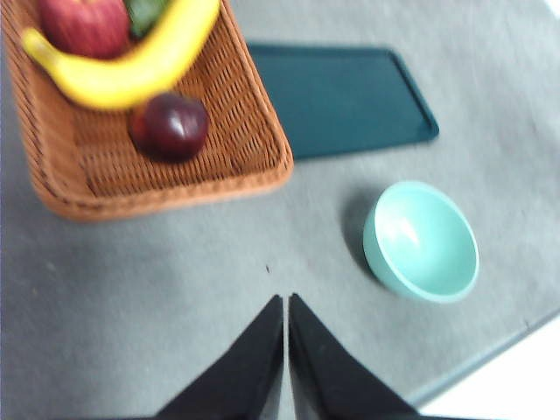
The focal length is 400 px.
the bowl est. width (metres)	0.12
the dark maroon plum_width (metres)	0.06
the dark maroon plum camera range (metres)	0.31
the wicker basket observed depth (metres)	0.37
